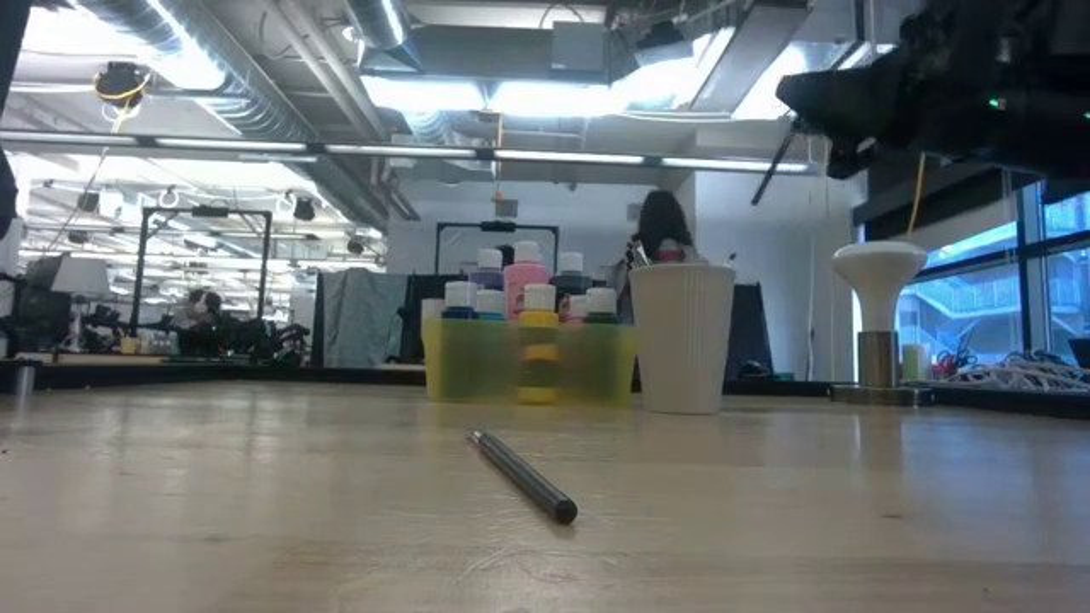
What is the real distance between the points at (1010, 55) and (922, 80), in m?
0.113
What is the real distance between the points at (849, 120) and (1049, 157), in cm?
13.1
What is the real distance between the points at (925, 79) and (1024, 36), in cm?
11.3
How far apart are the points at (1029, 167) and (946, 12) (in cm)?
13.7
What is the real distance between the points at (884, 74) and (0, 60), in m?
0.620
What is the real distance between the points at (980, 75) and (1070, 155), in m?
0.126
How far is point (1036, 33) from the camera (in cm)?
38.6
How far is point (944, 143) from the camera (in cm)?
38.8
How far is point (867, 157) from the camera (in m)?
0.458
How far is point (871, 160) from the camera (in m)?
0.457
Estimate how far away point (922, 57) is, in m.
0.410
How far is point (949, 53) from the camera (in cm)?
31.6
